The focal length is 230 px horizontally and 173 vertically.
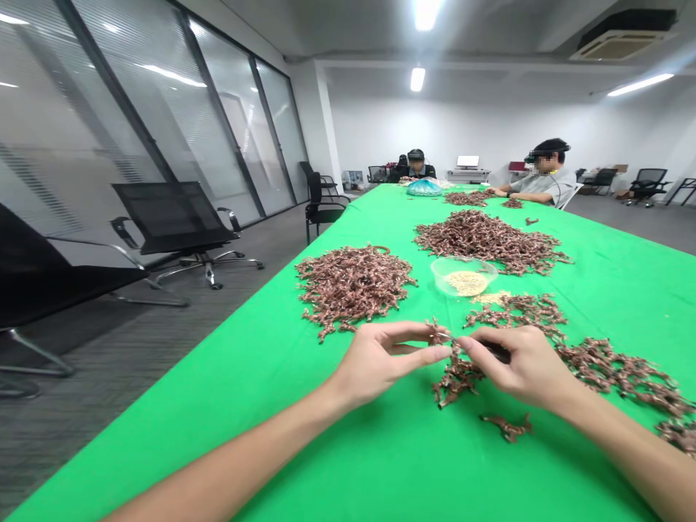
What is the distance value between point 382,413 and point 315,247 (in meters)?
0.610

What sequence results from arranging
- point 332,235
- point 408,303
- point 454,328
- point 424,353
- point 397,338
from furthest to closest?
1. point 332,235
2. point 408,303
3. point 454,328
4. point 397,338
5. point 424,353

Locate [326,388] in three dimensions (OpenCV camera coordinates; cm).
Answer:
(-1.7, 15.6, 22.5)

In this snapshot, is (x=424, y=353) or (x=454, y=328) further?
(x=454, y=328)

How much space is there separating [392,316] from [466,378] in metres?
0.175

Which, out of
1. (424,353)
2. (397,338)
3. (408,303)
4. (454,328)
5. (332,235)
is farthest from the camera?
(332,235)

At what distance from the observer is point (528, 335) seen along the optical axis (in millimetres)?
188

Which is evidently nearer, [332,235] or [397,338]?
[397,338]

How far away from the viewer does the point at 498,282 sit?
46.3 cm

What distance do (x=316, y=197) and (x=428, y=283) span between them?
2178 millimetres

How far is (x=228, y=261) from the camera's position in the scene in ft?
7.632

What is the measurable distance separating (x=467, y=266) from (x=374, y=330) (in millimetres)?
412

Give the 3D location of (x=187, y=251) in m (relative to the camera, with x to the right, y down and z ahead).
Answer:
(-1.170, -0.102, 2.126)

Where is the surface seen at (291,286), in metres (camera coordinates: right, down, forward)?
(-0.116, 0.072, 0.552)

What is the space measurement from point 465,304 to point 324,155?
16.312 feet

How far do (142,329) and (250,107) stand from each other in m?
6.440

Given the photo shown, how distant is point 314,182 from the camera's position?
245.9 cm

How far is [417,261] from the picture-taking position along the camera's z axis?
0.605 metres

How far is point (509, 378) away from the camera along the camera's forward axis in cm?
18.0

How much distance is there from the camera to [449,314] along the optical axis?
39.3 cm

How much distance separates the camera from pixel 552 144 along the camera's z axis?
1281 mm

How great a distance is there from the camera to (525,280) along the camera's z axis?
457 mm
